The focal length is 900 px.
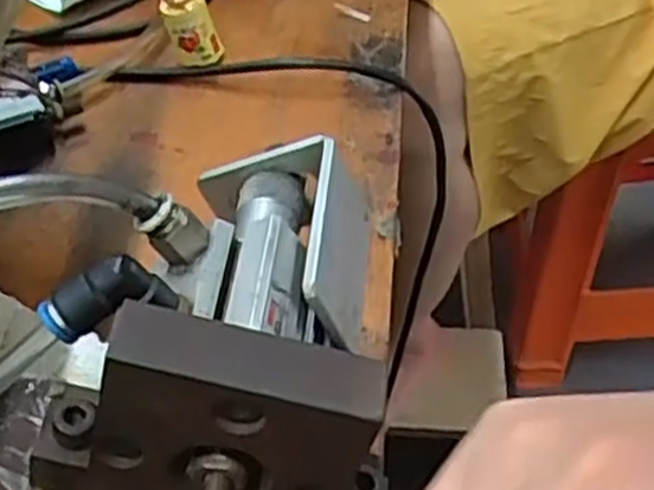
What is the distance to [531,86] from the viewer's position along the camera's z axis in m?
0.727

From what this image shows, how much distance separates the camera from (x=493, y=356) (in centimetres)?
106.6

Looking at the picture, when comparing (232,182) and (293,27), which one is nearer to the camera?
(232,182)

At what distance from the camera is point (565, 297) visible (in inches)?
58.03

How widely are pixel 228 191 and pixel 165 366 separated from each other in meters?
0.129

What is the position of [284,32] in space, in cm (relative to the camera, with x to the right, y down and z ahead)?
(-2.5, -12.5, 53.3)

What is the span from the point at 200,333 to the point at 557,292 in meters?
1.315

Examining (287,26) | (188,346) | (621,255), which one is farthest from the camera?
(621,255)

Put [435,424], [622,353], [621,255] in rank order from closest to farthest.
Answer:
[435,424] < [622,353] < [621,255]

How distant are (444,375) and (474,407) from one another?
1.88 inches

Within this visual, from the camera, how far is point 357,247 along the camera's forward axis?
0.309 m

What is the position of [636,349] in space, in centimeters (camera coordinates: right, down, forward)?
(40.0, 13.6, 119.6)

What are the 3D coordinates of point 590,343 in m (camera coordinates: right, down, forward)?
(0.338, 0.127, 1.185)

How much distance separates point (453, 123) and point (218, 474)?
520mm

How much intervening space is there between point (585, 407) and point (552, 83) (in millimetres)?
595

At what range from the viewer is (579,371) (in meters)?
1.213

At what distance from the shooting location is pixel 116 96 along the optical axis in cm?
50.1

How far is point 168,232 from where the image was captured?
0.861ft

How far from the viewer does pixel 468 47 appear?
69.7 cm

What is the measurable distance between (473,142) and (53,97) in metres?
0.387

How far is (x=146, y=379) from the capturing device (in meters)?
0.220

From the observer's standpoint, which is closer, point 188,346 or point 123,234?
point 188,346

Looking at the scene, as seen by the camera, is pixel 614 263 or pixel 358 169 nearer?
pixel 358 169
